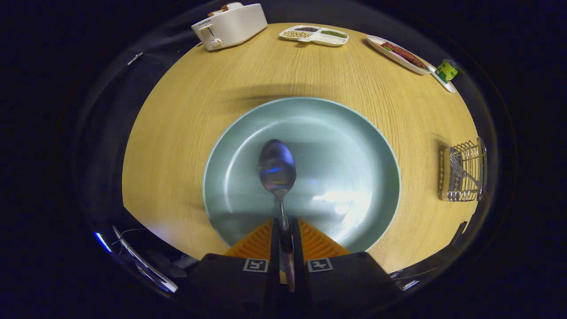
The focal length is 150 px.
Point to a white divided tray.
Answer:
(313, 35)

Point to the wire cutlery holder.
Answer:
(463, 173)

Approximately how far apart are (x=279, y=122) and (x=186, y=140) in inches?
5.77

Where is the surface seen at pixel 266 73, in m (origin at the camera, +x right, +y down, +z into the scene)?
(-0.032, -0.169, 0.188)

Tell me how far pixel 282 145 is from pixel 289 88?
0.354 ft

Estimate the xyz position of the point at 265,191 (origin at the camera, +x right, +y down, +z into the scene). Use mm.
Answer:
(-23, 32, 152)

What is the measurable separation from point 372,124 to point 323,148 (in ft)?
0.208

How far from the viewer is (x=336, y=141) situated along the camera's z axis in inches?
5.98

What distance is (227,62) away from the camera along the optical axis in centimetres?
20.7

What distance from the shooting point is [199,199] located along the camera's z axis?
0.164m

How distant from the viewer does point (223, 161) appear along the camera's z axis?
147mm

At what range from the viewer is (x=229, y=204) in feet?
0.490

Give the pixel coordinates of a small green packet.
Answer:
(446, 71)

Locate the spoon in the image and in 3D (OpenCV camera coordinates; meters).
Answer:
[277,168], at (-0.009, 0.004, 0.140)

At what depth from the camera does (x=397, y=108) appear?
0.157 m

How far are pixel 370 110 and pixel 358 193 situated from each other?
0.415 ft

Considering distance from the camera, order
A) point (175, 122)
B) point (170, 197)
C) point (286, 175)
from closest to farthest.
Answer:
point (286, 175)
point (170, 197)
point (175, 122)

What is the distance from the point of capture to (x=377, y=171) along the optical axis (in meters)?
0.137

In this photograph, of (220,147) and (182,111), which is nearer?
(220,147)

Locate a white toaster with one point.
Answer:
(230, 24)

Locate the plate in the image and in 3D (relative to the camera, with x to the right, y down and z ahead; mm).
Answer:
(354, 146), at (75, -24, 148)

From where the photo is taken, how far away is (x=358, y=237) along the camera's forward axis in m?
0.127

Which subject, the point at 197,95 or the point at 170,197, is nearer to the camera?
the point at 170,197
